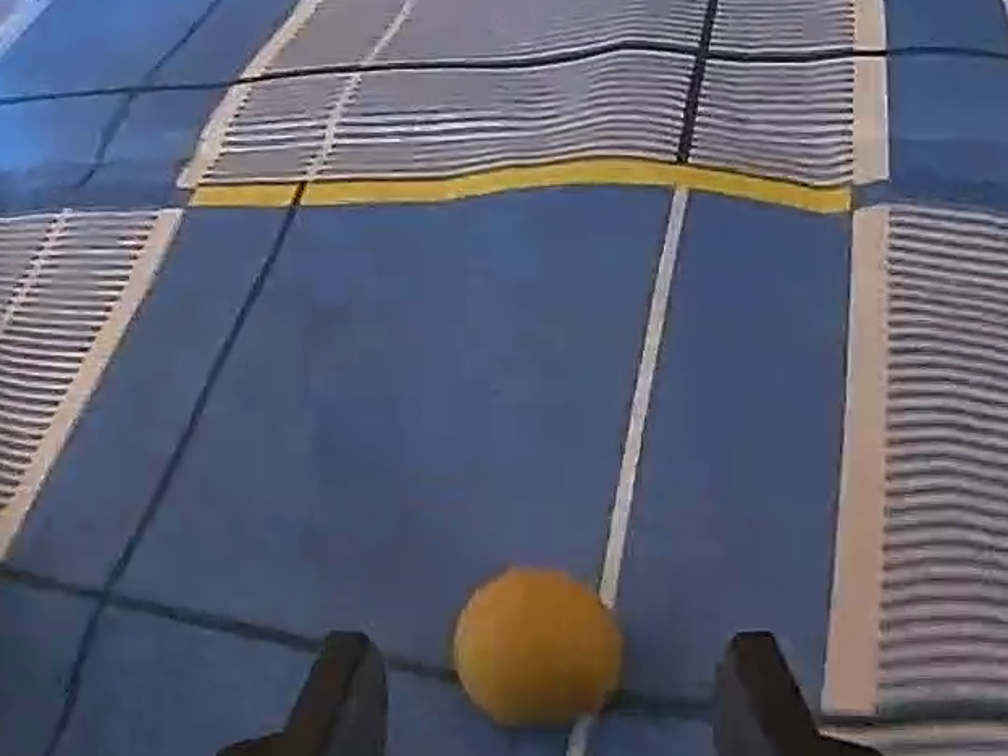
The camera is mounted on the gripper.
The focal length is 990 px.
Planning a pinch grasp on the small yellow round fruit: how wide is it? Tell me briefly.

I'd estimate 2.5 centimeters.

